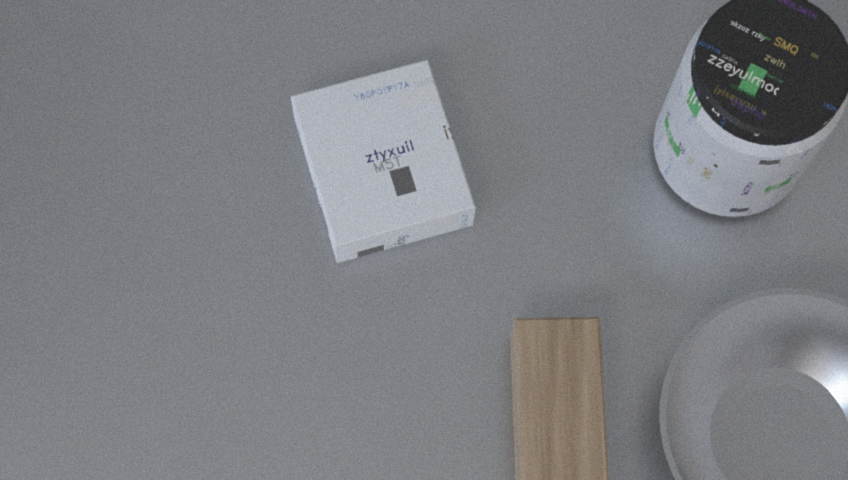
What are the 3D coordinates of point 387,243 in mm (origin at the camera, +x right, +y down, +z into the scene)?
(-18, 2, 824)

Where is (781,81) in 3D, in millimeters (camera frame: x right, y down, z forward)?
(158, -70, 744)

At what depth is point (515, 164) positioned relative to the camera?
0.848 m

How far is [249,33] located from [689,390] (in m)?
0.288

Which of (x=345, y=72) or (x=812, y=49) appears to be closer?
(x=812, y=49)

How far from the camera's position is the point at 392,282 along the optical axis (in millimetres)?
829

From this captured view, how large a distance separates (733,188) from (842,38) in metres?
0.090

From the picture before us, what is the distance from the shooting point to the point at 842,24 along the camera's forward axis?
34.45 inches

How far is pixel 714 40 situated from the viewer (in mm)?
749

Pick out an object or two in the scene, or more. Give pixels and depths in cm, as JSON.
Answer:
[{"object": "box", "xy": [383, 161], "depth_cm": 81.6}]

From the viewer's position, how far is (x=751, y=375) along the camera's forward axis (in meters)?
0.814

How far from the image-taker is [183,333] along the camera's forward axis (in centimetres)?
81.9

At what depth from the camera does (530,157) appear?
85.0 cm

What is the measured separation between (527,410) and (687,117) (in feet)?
0.502

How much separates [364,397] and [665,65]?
0.232 meters

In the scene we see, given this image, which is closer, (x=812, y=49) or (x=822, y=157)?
(x=812, y=49)

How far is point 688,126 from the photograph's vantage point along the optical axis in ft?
2.537

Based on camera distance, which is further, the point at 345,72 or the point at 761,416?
the point at 345,72
